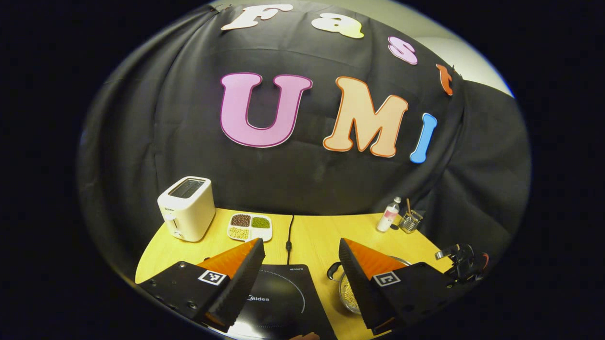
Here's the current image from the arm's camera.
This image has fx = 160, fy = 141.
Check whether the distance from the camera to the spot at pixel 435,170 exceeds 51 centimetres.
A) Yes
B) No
A)
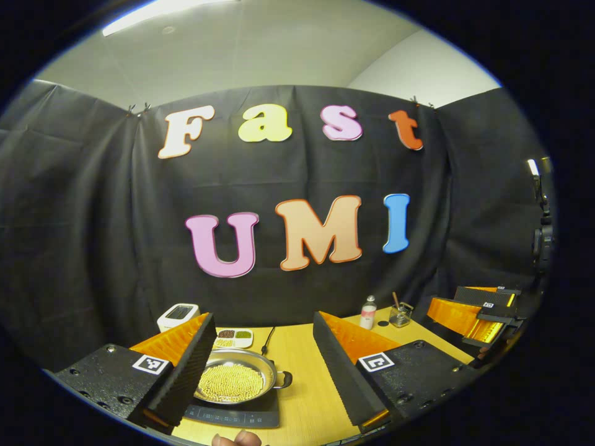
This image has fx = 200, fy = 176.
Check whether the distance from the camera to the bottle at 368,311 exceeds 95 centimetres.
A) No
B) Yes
A)
